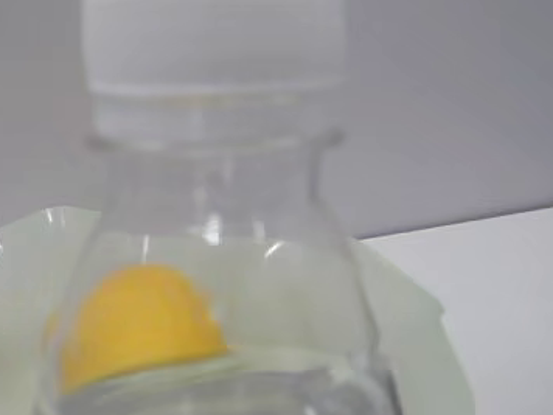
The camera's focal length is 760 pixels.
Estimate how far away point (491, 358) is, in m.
0.33
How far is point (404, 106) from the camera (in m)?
0.40
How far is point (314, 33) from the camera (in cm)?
35.8
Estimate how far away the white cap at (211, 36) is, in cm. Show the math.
Physical span: about 12.4 cm
Edges: (85, 46), (343, 26)
Span in the image = sqrt((343 - 85)^2 + (46 - 26)^2) = 259 px
Distance = focal length * physical span / span in the image = 760 * 12.4 / 259 = 36.4 cm
